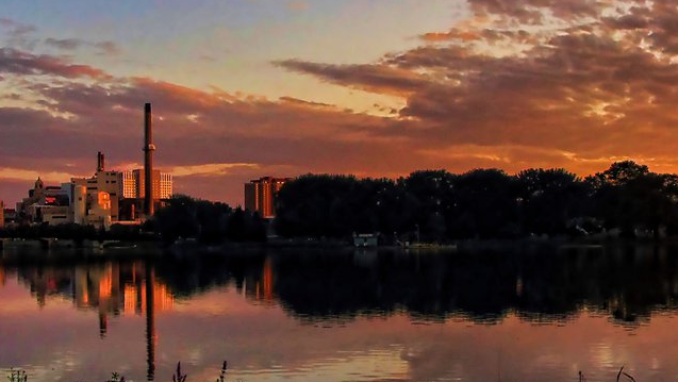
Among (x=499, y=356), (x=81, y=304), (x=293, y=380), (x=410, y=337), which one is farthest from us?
(x=81, y=304)

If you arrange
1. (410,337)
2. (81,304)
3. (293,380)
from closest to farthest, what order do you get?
1. (293,380)
2. (410,337)
3. (81,304)

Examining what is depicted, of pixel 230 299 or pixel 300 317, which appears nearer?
pixel 300 317

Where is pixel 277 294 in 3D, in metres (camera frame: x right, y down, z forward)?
(-3.85, 6.48, 56.31)

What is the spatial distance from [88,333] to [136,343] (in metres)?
4.55

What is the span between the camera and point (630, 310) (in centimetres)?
4131

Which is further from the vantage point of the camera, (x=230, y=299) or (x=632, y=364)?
(x=230, y=299)

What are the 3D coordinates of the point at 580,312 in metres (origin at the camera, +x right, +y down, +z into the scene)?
(11.19, 5.62, 40.68)

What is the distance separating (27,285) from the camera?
68169 millimetres

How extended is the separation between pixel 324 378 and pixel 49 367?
9053 millimetres

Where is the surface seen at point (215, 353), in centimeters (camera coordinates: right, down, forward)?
(-413, 547, 3024)

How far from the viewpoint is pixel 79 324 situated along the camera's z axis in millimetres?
40882

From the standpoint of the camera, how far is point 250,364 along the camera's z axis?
27068 millimetres

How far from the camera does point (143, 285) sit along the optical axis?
67.3m

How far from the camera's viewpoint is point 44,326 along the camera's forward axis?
40255mm

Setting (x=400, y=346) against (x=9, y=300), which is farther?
(x=9, y=300)

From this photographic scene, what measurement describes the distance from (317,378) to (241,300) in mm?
28696

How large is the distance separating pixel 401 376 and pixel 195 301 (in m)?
30.1

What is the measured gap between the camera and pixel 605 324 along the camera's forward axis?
36030mm

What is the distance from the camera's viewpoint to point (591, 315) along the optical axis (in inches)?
1547

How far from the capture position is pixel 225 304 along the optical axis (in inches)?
1970

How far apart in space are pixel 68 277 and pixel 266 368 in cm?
5775

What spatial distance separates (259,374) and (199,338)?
34.1ft
